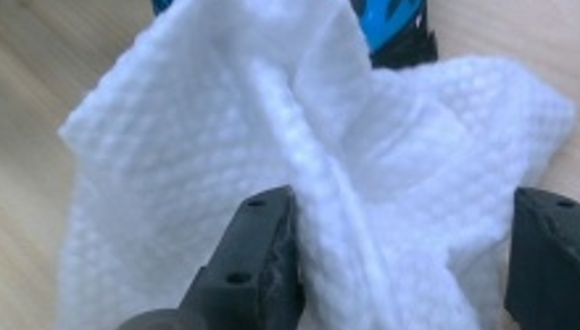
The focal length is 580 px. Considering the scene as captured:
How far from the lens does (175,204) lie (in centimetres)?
10.4

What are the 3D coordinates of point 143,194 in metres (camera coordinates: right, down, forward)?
(-0.025, 0.005, 0.103)

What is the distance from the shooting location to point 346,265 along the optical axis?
0.087 m

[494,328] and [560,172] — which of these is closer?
[494,328]

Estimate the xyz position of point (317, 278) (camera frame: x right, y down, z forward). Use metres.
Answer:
(0.004, 0.018, 0.088)

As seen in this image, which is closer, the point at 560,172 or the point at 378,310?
the point at 378,310

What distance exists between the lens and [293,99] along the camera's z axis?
10.0 cm

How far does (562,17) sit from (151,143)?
0.108 metres

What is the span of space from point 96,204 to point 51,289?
41mm

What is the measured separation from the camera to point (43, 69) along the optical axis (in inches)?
6.77

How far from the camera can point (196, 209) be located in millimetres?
105

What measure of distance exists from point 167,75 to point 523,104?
0.209 feet

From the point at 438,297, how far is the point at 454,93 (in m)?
0.043

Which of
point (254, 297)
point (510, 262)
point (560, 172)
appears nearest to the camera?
point (254, 297)

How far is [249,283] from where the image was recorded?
0.067 m

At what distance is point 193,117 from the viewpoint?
4.08 inches

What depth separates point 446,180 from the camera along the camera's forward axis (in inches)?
3.85
